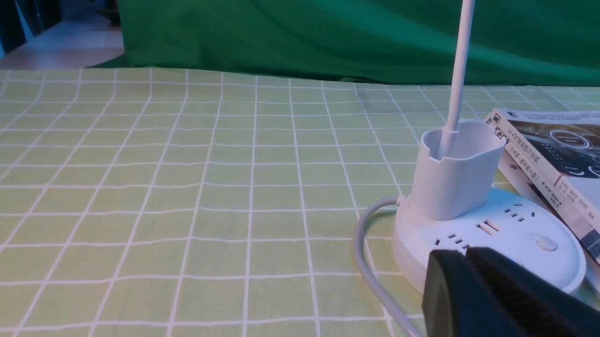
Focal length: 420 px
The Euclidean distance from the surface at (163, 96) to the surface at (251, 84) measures 12.7 centimeters.
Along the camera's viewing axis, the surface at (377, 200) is 40.6 centimeters out.
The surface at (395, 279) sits 32.0 centimeters from the camera.
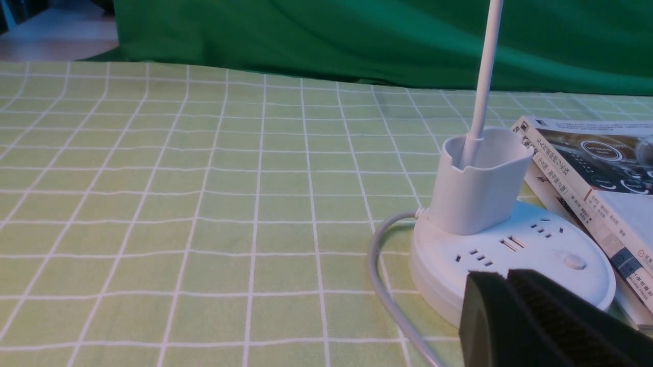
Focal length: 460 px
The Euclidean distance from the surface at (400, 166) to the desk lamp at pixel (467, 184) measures 16.2 centimeters.
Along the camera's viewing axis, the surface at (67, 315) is 29.3 centimeters out.
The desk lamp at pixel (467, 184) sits 30.9 centimeters from the camera.
